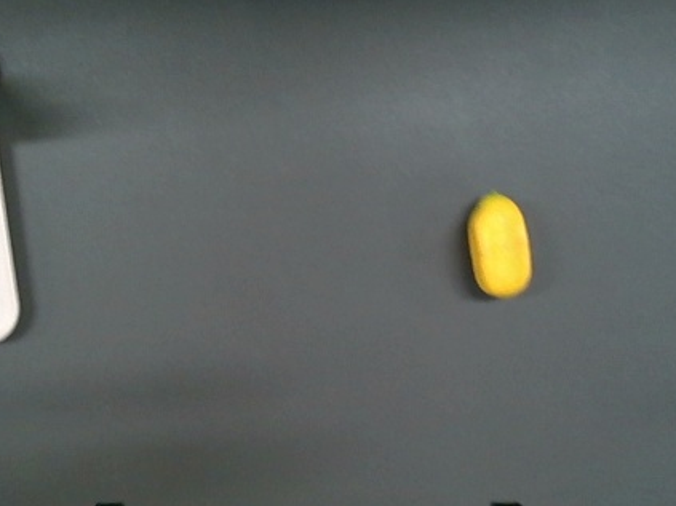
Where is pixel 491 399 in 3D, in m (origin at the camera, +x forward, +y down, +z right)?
(0.559, 0.136, 0.142)

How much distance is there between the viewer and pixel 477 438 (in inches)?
22.14

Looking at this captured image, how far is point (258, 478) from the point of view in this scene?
0.561 meters

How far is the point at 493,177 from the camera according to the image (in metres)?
0.539

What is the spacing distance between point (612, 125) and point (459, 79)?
139mm

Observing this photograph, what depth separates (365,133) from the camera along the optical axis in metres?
0.533

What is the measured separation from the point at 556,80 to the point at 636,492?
1.284ft

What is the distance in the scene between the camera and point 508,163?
0.537 meters

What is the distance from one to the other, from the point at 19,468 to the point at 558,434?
0.504 m

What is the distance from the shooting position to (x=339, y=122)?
0.531m

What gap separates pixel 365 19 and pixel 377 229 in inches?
6.80

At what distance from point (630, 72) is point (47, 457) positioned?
2.036 feet

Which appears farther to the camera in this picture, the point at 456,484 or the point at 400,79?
the point at 456,484

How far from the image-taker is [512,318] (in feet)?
1.810

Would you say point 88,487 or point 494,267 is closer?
point 494,267

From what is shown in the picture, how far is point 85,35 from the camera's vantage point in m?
0.521

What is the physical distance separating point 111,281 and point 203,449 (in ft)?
0.572

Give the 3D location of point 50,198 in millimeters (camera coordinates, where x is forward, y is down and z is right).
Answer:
(533, -46, -247)

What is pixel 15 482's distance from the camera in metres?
0.557

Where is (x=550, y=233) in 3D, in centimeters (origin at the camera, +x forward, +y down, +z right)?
(54.4, -1.6, 18.7)
